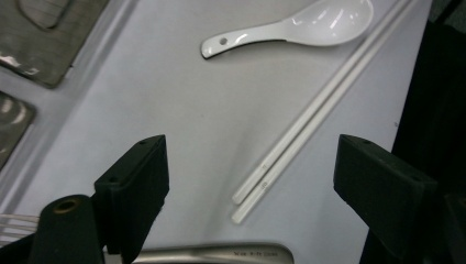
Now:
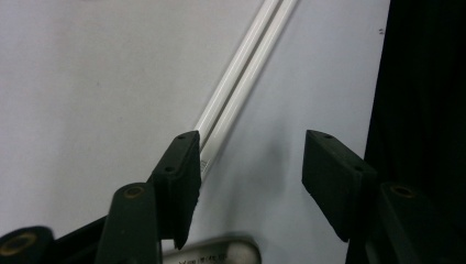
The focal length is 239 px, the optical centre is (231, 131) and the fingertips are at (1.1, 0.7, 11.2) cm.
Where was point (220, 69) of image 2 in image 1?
[286, 125]
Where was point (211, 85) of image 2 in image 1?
[278, 133]
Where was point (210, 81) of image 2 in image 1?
[278, 131]
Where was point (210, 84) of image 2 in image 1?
[277, 133]
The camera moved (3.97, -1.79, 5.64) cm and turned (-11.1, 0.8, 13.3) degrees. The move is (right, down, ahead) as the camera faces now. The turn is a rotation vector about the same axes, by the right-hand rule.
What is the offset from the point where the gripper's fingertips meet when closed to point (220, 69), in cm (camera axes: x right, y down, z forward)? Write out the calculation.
In image 1: (286, 125)
Lens distortion: small
Without the rotation = (286, 125) rotated by (11.1, -0.8, -13.3) degrees = (276, 66)
Shift in x = 276 - 220 = 56 px
Pixels from centre = 276 - 231 = 45 px
Depth = (focal length * move right - pixels from centre * move ahead) / shift = (239 * 3.97 - 45 * 5.64) / 56 = (948.83 - 253.8) / 56 = 695.03 / 56 = 12.4 cm
Right of the camera = (x - centre x) * depth / focal length = (220 - 231) * 12.4 / 239 = -0.6 cm
Down from the camera = (y - centre y) * depth / focal length = (69 - 131) * 12.4 / 239 = -3.2 cm
Offset = (right, down, depth) - fingertips = (-0.6, -3.2, 12.4) - (1.1, 0.7, 11.2) = (-1.7, -3.9, 1.2) cm
Is that point where the fingertips would close? no
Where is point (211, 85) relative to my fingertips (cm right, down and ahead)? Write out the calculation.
In image 1: (278, 133)
Lens distortion: small
Without the rotation = (278, 133) rotated by (11.1, -0.8, -13.3) degrees = (269, 76)
Shift in x = 269 - 211 = 58 px
Pixels from centre = 269 - 231 = 38 px
Depth = (focal length * move right - pixels from centre * move ahead) / shift = (239 * 3.97 - 38 * 5.64) / 58 = (948.83 - 214.32) / 58 = 734.51 / 58 = 12.7 cm
Right of the camera = (x - centre x) * depth / focal length = (211 - 231) * 12.7 / 239 = -1.1 cm
Down from the camera = (y - centre y) * depth / focal length = (85 - 131) * 12.7 / 239 = -2.4 cm
Offset = (right, down, depth) - fingertips = (-1.1, -2.4, 12.7) - (1.1, 0.7, 11.2) = (-2.2, -3.1, 1.5) cm
Is that point where the fingertips would close? no
